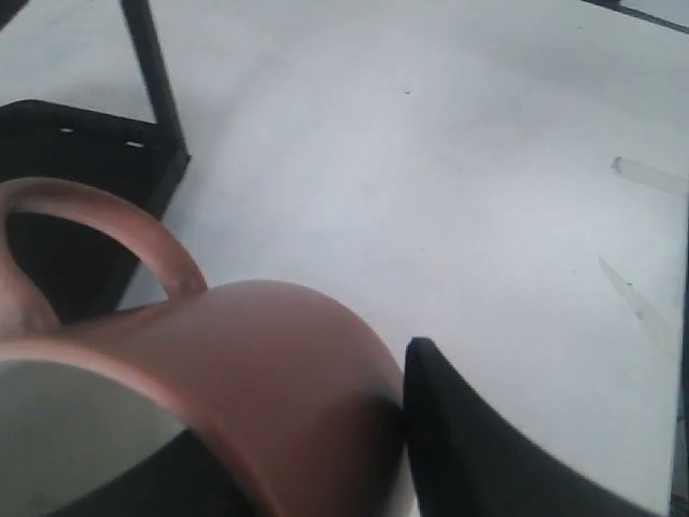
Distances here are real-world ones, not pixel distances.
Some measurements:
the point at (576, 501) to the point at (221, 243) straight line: 272 mm.
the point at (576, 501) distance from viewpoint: 62 mm.
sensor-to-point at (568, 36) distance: 472 mm.
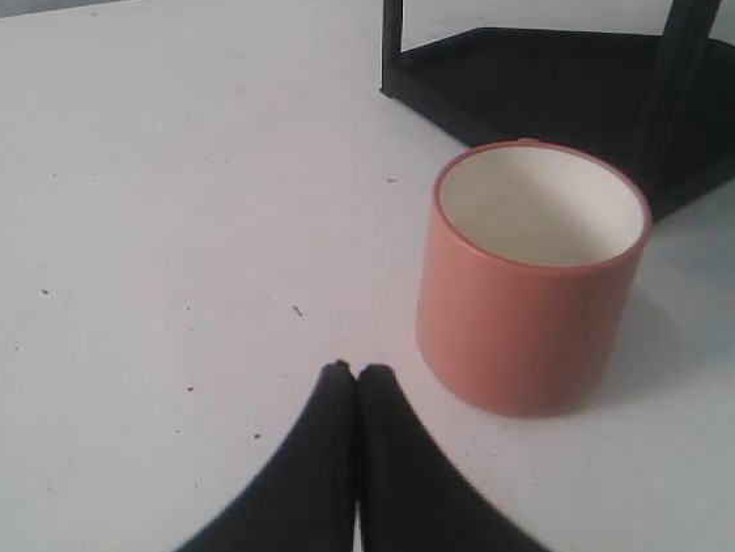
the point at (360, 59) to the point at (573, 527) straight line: 411 mm.
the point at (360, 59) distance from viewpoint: 535 mm.
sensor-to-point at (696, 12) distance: 274 mm.
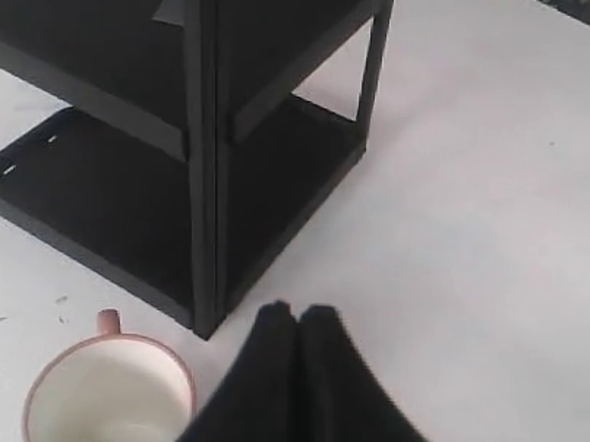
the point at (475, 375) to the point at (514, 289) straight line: 83 mm.
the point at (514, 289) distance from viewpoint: 528 mm.
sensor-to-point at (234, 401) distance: 88 mm.
